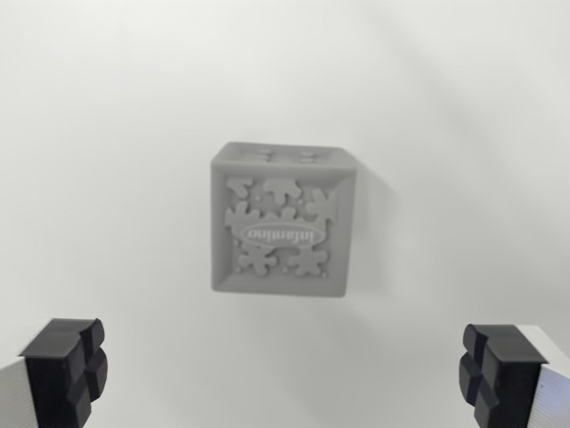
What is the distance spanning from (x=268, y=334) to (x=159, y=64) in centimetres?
14.5

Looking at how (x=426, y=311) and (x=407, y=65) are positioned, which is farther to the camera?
(x=426, y=311)

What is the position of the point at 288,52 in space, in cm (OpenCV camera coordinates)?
(-0.2, -7.3, 20.2)

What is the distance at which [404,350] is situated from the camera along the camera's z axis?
246mm

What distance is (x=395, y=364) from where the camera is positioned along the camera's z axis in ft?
0.813

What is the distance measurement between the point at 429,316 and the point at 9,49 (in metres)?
0.238

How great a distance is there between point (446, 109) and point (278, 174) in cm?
9.3

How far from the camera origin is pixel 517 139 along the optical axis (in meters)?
0.214

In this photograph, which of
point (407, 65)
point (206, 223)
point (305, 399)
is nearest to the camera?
point (407, 65)

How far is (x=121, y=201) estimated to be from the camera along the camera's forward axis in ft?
0.725

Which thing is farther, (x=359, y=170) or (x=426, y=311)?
(x=426, y=311)

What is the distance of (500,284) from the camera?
235 millimetres

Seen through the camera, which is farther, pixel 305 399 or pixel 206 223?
pixel 305 399

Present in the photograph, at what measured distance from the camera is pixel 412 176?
219mm

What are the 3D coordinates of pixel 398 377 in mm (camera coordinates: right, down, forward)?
(58, 89, 250)

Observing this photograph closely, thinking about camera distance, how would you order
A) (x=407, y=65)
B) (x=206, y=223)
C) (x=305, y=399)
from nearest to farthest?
(x=407, y=65)
(x=206, y=223)
(x=305, y=399)

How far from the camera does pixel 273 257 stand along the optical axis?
0.178 metres

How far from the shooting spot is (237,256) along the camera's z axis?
0.179m

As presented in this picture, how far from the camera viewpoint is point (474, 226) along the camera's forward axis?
0.741ft

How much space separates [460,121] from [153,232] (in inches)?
6.18

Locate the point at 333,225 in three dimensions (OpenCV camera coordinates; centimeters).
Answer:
(1.6, 0.4, 17.5)

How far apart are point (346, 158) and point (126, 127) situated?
0.104 meters

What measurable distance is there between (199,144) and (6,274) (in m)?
0.120
